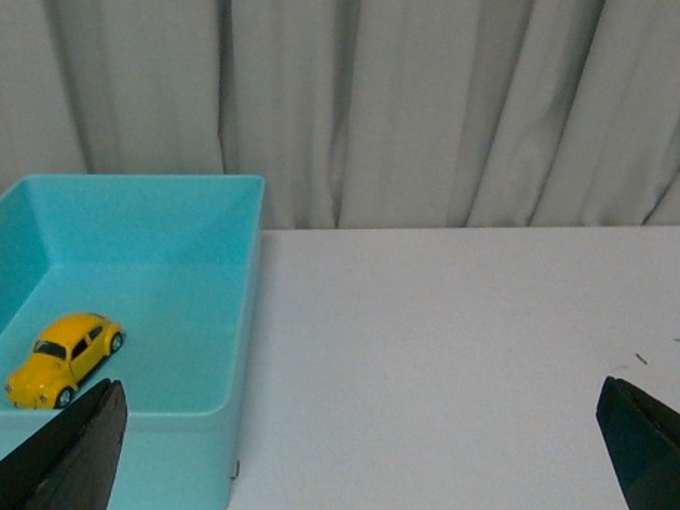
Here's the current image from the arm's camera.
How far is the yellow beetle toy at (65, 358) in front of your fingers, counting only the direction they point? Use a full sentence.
Looking down the gripper's axis, the fingertips are behind the yellow beetle toy at (65, 358) by 25.2 cm.
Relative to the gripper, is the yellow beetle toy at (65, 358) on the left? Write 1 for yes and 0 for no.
1
